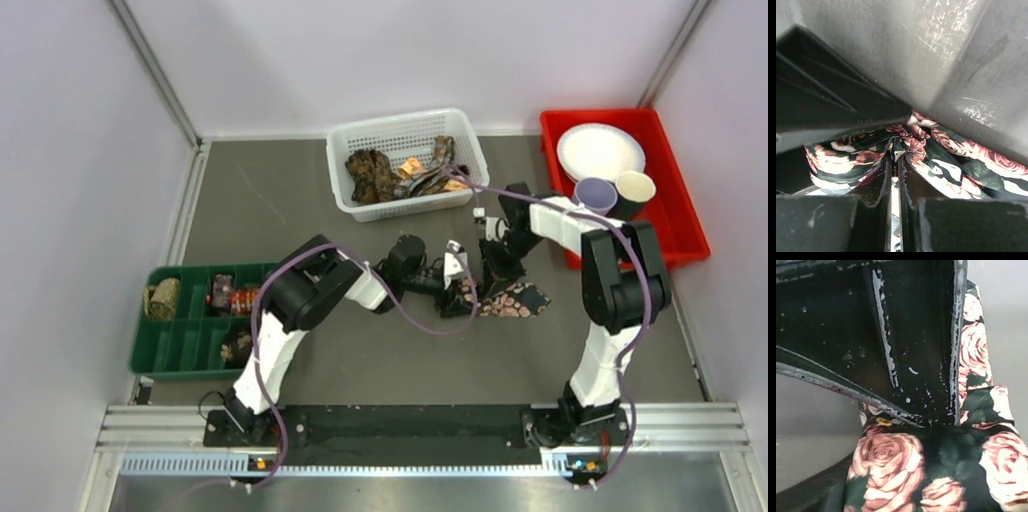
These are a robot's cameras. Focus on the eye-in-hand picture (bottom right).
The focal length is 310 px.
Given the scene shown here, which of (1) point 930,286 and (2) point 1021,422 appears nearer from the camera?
(1) point 930,286

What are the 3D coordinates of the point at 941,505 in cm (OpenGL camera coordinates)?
(1.1, -3.4, -8.4)

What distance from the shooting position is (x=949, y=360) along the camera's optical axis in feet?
0.335

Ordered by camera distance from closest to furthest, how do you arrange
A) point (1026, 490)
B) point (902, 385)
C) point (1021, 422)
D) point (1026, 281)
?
point (1026, 490), point (902, 385), point (1021, 422), point (1026, 281)

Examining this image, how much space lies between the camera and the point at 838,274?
86mm

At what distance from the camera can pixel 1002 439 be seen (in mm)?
97

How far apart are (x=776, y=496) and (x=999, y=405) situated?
8.4 cm

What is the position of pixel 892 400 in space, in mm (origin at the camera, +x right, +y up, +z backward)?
(-3, -5, -111)

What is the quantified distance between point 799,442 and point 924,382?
83 mm

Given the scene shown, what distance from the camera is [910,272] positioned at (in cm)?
8.5

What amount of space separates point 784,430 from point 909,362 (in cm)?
9.1

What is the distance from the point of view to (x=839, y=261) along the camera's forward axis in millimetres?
72

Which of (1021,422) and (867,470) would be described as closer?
(867,470)

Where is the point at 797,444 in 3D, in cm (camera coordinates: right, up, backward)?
(-5.1, -2.9, -15.8)

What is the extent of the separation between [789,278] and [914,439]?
0.057m

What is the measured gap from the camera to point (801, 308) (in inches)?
3.51

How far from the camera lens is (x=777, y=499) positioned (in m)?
0.084

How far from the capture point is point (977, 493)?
8.5cm

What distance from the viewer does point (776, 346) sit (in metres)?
0.093

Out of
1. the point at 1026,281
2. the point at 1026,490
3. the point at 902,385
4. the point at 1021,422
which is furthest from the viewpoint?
the point at 1026,281

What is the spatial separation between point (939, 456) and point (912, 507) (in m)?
0.017

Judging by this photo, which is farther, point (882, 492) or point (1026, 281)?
point (1026, 281)
